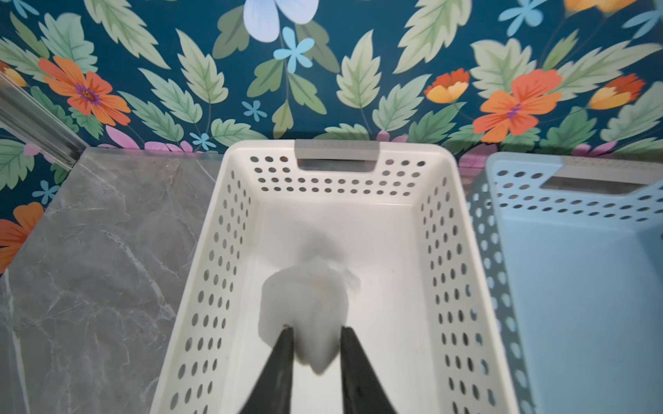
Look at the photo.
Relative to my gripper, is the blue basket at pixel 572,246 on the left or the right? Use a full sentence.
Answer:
In the photo, the blue basket at pixel 572,246 is found to the right of the gripper.
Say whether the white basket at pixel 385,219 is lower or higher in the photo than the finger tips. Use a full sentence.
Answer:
In the photo, the white basket at pixel 385,219 appears higher than the finger tips.
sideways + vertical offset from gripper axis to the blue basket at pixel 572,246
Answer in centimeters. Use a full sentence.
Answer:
The in-plane displacement from the gripper axis to the blue basket at pixel 572,246 amounts to 27.0 centimeters right and 5.8 centimeters down.
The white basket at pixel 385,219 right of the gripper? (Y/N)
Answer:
Y
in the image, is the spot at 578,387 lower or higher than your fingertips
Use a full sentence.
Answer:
In the image, the spot at 578,387 appears lower than the fingertips.
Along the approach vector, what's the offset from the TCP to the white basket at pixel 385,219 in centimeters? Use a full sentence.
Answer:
The remaining forward travel before the fingers are even with the white basket at pixel 385,219 is 16.9 centimeters.
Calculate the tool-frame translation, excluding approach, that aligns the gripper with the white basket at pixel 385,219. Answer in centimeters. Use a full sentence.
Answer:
Aligning the claw with the white basket at pixel 385,219 in gripper coordinates takes 7.4 centimeters right and 4.2 centimeters down.
